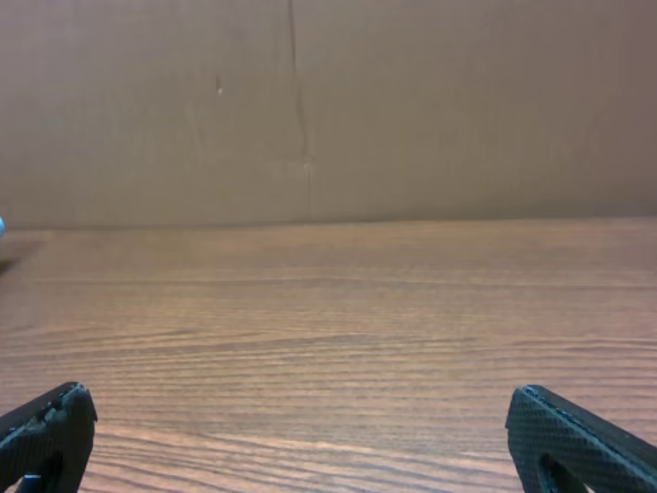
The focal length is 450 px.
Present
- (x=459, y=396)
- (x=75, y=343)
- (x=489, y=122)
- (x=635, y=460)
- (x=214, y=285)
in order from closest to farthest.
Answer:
(x=635, y=460) → (x=459, y=396) → (x=75, y=343) → (x=214, y=285) → (x=489, y=122)

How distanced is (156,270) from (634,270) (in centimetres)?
53.8

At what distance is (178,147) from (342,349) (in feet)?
1.260

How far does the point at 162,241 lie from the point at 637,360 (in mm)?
559

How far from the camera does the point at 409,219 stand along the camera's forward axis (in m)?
0.632

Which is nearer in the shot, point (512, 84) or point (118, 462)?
point (118, 462)

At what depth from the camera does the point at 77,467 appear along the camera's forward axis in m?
0.086

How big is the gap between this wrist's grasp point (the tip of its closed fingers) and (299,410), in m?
0.254

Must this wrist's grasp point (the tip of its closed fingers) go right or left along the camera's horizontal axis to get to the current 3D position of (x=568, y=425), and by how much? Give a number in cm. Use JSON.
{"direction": "right", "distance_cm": 4.7}

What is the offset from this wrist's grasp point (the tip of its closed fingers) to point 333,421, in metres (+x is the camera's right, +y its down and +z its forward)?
(0.009, 0.092, 0.227)

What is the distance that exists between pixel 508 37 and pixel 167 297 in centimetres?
47.9

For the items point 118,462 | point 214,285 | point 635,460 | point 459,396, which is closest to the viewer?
point 635,460

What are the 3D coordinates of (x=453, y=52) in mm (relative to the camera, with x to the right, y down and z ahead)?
(143, -222, 516)

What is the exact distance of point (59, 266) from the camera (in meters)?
0.583

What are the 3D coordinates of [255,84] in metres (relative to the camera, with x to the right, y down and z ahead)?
(-0.092, -0.204, 0.551)

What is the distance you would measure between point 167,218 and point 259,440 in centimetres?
44.8

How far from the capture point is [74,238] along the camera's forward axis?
0.663 meters

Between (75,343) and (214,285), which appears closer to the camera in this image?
(75,343)

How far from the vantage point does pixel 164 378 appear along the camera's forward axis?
1.220 ft

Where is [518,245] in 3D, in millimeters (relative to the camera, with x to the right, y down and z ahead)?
(224, -1, 541)

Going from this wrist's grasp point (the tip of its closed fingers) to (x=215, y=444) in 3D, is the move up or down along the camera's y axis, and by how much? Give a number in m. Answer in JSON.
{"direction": "down", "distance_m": 0.105}

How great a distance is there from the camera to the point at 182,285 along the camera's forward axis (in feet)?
1.685

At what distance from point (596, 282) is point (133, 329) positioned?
468 millimetres

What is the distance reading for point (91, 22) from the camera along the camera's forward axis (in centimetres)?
53.2

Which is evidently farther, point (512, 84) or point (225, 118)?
point (225, 118)

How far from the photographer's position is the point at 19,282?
54.6 cm

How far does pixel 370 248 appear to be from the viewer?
56.2 cm
